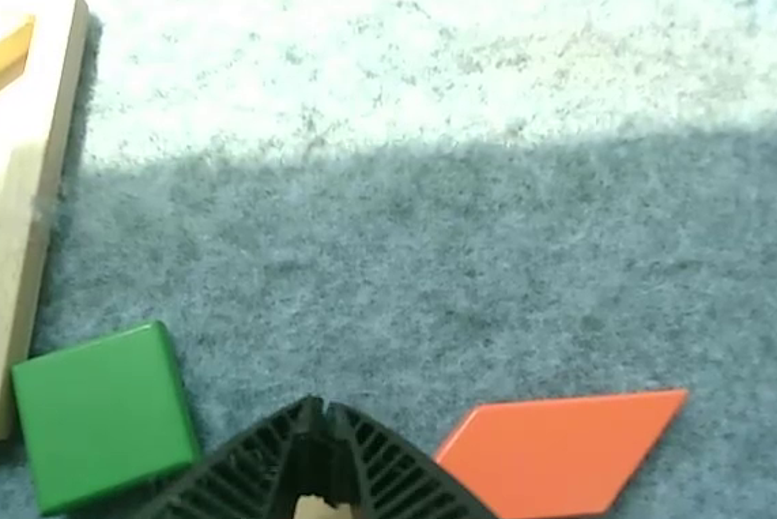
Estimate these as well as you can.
Question: Width across the green square, please.
A: 2 centimetres B: 1 centimetre C: 4 centimetres
Answer: C

Question: How far is the orange parallelogram at (561, 450) to the green square at (106, 416)?
A: 2 centimetres B: 10 centimetres C: 3 centimetres D: 6 centimetres
Answer: B

